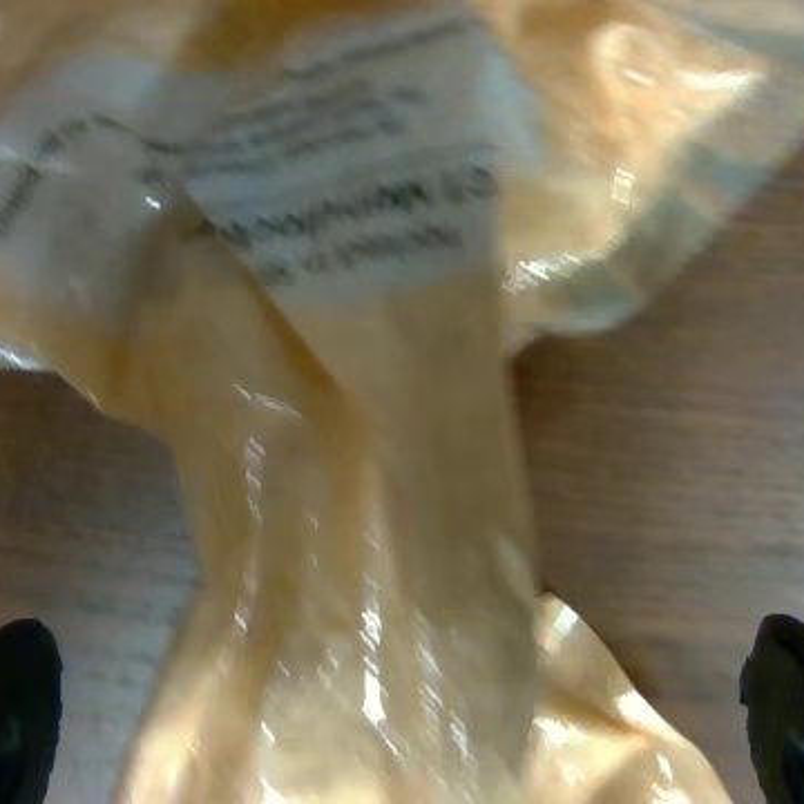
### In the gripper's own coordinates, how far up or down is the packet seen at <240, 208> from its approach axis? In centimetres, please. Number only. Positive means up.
5.2

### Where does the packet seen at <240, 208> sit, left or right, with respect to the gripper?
left

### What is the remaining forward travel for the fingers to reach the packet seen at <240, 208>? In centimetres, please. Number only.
3.2

